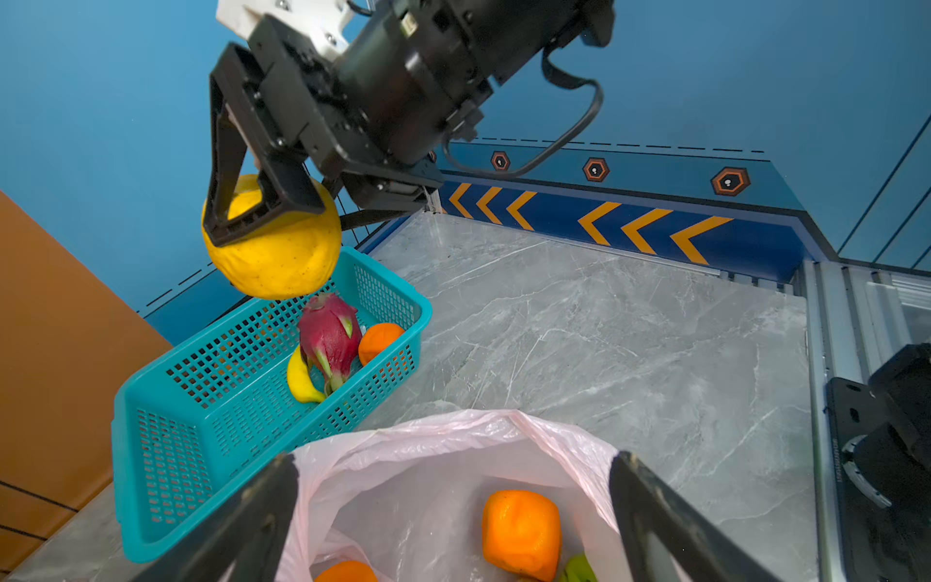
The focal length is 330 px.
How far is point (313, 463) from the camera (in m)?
0.187
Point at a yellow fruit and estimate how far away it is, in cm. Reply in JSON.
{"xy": [282, 263], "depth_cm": 18.4}
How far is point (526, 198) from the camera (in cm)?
71.9
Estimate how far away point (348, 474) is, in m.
0.219
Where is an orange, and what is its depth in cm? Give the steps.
Location: (521, 532)
Endpoints: (482, 528), (561, 540)
Span in the image = √((561 − 482)² + (540 − 528)²) = 80 px
Physical span ≈ 6.6 cm
Depth = focal length × physical span ÷ span in the image = 330 × 6.6 ÷ 80 = 27.2 cm
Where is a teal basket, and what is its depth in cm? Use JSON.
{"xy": [208, 415], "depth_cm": 48.5}
